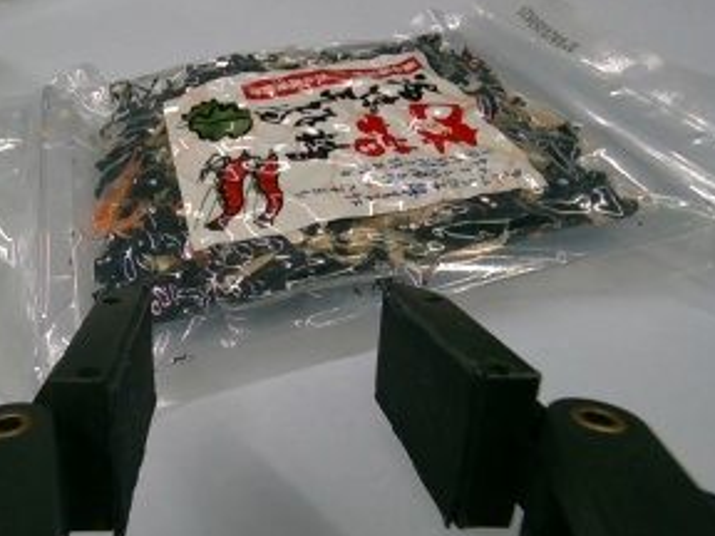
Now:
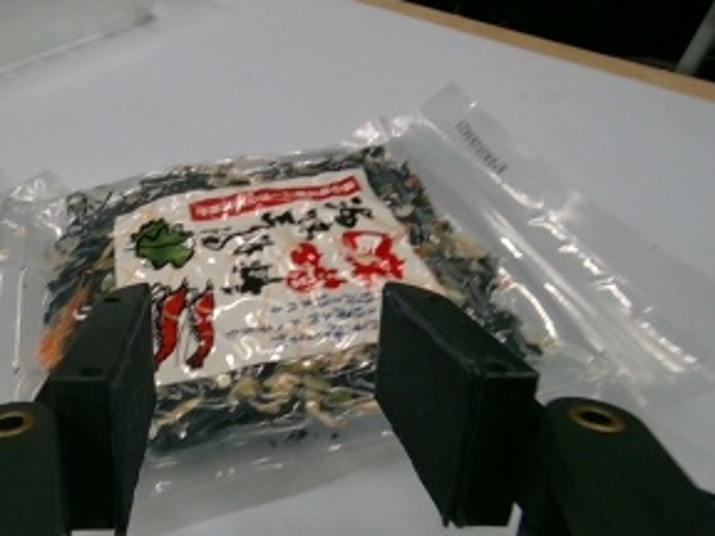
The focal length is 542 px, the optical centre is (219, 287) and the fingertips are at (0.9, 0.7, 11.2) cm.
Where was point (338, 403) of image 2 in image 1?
[424, 252]
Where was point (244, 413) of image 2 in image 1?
[322, 264]
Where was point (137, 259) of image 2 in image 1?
[192, 133]
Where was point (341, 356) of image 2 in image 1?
[421, 212]
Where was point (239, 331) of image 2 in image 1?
[309, 191]
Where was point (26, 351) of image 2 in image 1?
[80, 219]
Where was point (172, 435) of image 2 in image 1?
[247, 287]
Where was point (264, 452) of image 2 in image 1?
[349, 300]
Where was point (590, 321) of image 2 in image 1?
[693, 174]
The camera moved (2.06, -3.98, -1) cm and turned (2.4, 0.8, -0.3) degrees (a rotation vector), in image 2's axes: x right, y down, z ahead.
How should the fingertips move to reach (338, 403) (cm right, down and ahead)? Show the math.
Match in image 1: (424, 252)
Lens distortion: small
Without the rotation = (424, 252) rotated by (-2.4, -0.8, 0.3) degrees = (415, 276)
Parallax in y = 276 - 403 = -127 px
Pixels from centre = 276 - 287 = -11 px
Depth = (focal length * move down - pixels from centre * move ahead) / parallax = (542 * (-3.98) - (-11) * (-1)) / (-127) = (-2157.16 - 11) / (-127) = -2168.16 / (-127) = 17.1 cm
Right of the camera = (x - centre x) * depth / focal length = (338 - 219) * 17.1 / 542 = 3.8 cm
Down from the camera = (y - centre y) * depth / focal length = (403 - 287) * 17.1 / 542 = 3.7 cm
Offset = (right, down, depth) - fingertips = (3.8, 3.7, 17.1) - (0.9, 0.7, 11.2) = (2.9, 3.0, 5.9) cm
Between the fingers? no
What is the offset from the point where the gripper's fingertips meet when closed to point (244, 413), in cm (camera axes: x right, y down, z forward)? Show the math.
Match in image 1: (322, 264)
Lens distortion: small
Without the rotation = (322, 264) rotated by (-2.4, -0.8, 0.3) degrees = (314, 287)
Parallax in y = 287 - 413 = -126 px
Pixels from centre = 287 - 287 = 0 px
Depth = (focal length * move down - pixels from centre * move ahead) / parallax = (542 * (-3.98) - 0 * (-1)) / (-126) = (-2157.16 - 0) / (-126) = -2157.16 / (-126) = 17.1 cm
Right of the camera = (x - centre x) * depth / focal length = (244 - 219) * 17.1 / 542 = 0.8 cm
Down from the camera = (y - centre y) * depth / focal length = (413 - 287) * 17.1 / 542 = 4.0 cm
Offset = (right, down, depth) - fingertips = (0.8, 4.0, 17.1) - (0.9, 0.7, 11.2) = (-0.1, 3.3, 5.9) cm
Between the fingers? no
